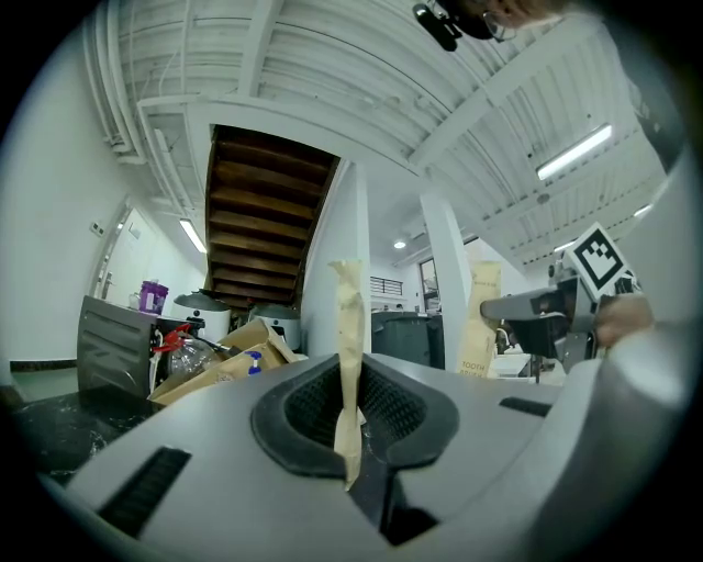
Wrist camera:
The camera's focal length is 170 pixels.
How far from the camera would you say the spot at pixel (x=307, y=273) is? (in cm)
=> roughly 258.6 cm
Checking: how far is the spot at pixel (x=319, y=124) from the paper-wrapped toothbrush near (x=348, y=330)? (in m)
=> roughly 1.562 m
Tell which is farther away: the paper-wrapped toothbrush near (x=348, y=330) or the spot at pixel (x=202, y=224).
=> the spot at pixel (x=202, y=224)
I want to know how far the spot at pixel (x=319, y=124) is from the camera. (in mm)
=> roughly 1024 mm
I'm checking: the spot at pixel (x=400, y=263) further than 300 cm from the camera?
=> yes
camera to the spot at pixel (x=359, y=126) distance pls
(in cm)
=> roughly 120.3 cm
